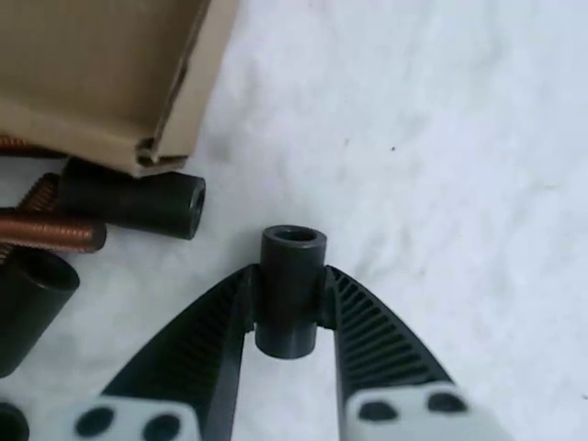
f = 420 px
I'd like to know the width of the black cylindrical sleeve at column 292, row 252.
About 1.7 centimetres
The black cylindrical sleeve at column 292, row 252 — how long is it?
About 3.8 centimetres
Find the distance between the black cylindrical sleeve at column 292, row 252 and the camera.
About 11.1 centimetres
